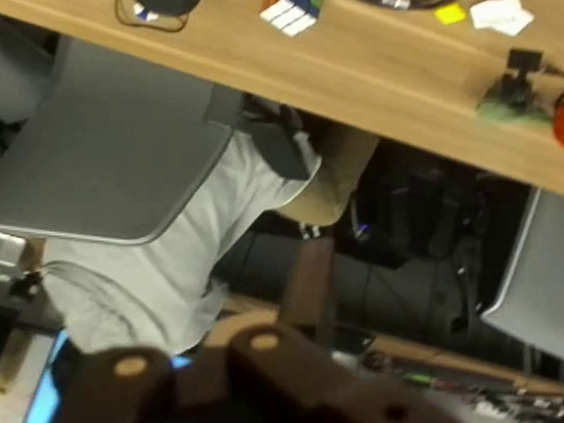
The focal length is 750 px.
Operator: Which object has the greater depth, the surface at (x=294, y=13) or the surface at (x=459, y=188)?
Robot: the surface at (x=459, y=188)
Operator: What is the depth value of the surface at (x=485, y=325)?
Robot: around 3.27 m
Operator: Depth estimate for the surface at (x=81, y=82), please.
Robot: around 1.71 m
